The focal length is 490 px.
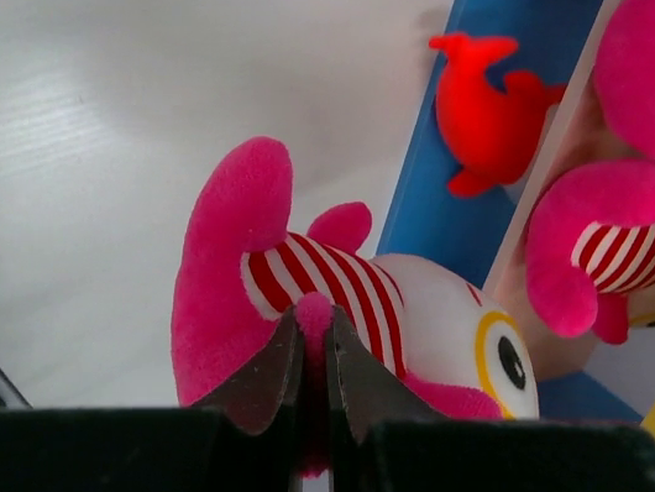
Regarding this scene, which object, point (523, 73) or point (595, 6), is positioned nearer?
point (523, 73)

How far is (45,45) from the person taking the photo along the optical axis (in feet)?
0.91

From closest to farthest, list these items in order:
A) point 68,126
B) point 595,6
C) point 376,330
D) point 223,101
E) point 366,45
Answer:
point 376,330 < point 68,126 < point 223,101 < point 366,45 < point 595,6

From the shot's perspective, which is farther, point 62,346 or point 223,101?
point 62,346

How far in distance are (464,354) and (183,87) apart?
0.25 metres

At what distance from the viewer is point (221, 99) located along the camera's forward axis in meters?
0.34

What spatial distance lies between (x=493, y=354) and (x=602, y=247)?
150 millimetres

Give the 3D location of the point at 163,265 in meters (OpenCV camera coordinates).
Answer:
(-0.128, 0.015, 0.377)

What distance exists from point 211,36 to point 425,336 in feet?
0.80

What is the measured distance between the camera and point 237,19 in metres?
0.32

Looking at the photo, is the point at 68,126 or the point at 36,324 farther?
the point at 36,324

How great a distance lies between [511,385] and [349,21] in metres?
0.28

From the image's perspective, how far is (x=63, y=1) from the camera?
0.887ft

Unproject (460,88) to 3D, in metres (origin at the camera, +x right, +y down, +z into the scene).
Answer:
(0.103, -0.122, 0.372)

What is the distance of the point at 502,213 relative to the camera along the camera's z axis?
0.52 m

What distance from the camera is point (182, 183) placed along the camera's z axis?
353 millimetres

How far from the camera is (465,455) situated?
0.03 meters

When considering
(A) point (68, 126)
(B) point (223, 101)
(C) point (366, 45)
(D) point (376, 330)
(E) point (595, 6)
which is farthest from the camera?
(E) point (595, 6)

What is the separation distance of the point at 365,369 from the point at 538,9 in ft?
1.42

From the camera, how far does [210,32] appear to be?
0.31 m

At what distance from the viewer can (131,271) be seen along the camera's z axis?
367 millimetres

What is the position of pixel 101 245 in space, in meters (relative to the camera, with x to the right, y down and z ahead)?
(-0.162, 0.000, 0.347)

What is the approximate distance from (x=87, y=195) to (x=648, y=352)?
51.1 centimetres
